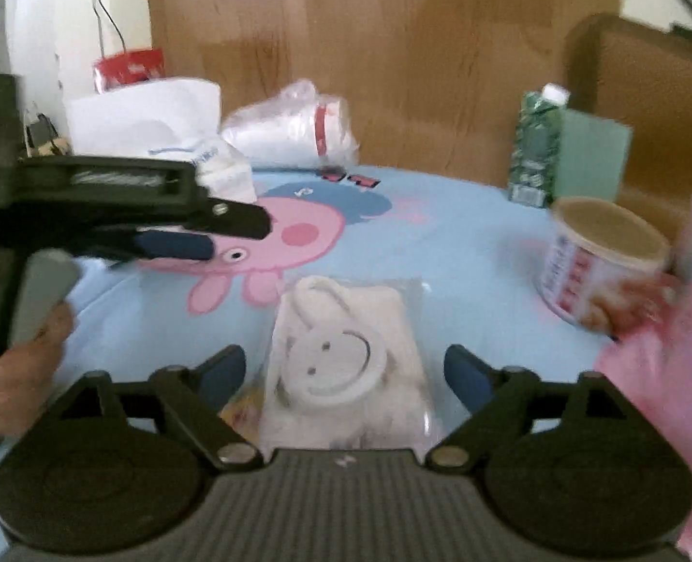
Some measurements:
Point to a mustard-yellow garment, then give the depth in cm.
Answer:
not in view
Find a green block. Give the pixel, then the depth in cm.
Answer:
589,157, 22.5 centimeters
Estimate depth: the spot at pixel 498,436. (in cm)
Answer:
roughly 6.2 centimeters
